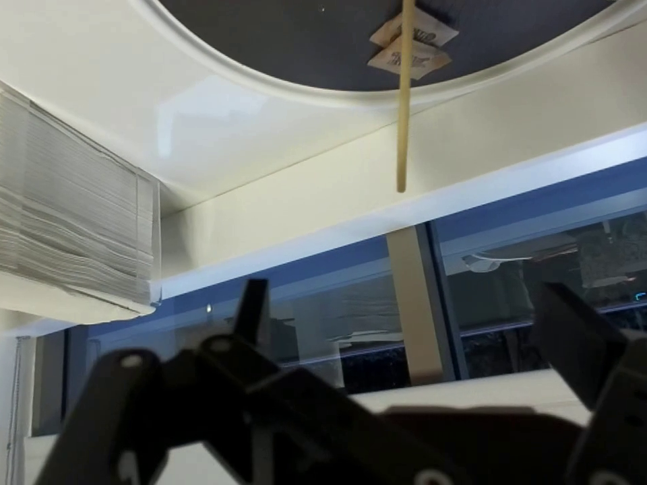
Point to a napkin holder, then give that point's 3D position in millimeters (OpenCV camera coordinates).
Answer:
[69, 203], at (-271, -42, 518)

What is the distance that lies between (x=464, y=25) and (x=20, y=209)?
43.4 centimetres

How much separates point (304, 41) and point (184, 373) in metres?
0.37

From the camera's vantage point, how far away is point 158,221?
2.180ft

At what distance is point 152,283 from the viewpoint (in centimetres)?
62.4

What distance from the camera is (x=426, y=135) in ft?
1.93

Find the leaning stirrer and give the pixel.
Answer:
[404,135]

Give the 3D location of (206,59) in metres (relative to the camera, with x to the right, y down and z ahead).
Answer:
(-0.099, -0.155, 0.416)

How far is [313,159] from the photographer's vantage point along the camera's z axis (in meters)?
0.66

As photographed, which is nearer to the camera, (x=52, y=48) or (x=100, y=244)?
(x=52, y=48)

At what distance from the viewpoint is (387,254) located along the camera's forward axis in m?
0.76

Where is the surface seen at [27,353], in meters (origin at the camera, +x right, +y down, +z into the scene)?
(-0.672, 0.253, 1.100)

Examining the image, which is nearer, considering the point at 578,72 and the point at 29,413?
the point at 578,72

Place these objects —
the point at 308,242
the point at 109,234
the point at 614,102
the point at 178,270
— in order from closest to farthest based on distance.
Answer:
the point at 614,102 < the point at 109,234 < the point at 308,242 < the point at 178,270

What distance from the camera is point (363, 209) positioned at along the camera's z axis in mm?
618

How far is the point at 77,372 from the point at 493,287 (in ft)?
3.54

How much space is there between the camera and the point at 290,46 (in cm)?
42.5

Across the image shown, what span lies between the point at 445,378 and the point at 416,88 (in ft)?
1.17

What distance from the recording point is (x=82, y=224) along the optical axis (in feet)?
1.74
